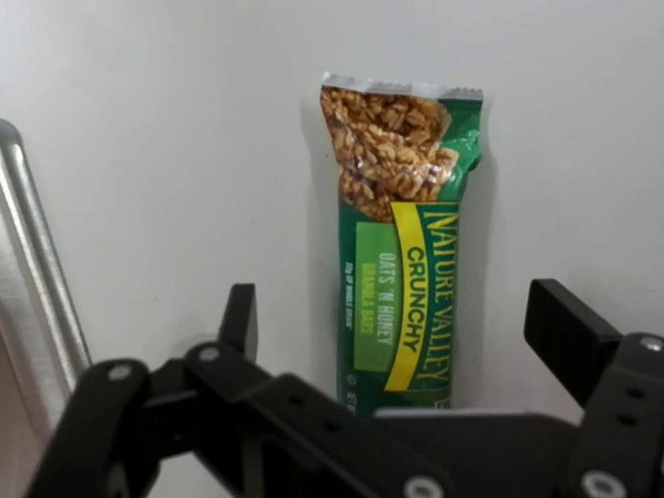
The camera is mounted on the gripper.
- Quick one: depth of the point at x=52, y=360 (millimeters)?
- Approximately 198 mm.
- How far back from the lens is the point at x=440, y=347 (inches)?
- That's 7.1 in.
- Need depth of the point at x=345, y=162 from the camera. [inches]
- Its depth is about 6.7 in.
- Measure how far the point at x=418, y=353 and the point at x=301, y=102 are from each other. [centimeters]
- The distance is about 9.9 cm.
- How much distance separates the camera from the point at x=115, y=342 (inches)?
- Around 8.0 in.
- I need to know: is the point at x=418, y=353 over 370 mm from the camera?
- Nope.
